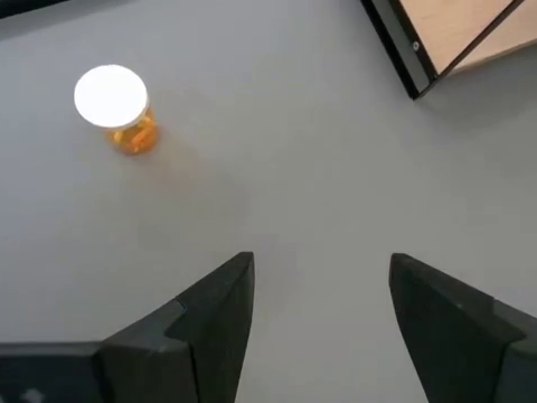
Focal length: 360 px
Q: Estimate depth: the orange bottle at (115,109). In cm, please.
A: From where the picture was taken, the orange bottle at (115,109) is about 24 cm away.
Q: Vertically, in the tool's frame, how far is it from the tool tip's line to the orange bottle at (115,109) (cm)?
A: The TCP, moving up or down in the tool frame to center on the orange bottle at (115,109), needs to go 3 cm up.
Q: Is the orange bottle at (115,109) positioned to the left or right of the gripper in this frame?
A: In the photo, the orange bottle at (115,109) is found to the left of the gripper.
